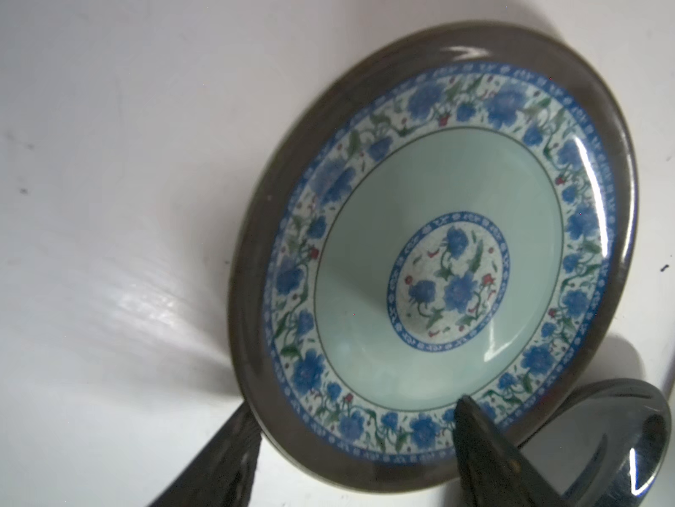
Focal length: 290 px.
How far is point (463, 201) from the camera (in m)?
0.104
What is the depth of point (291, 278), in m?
0.086
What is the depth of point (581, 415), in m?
0.153
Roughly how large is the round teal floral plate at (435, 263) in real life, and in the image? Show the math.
Actual size ≈ 14.8 cm
Opposite edges: (334, 481), (531, 32)
Size in pixels = sqrt((531 - 334)^2 + (481 - 32)^2) = 490 px
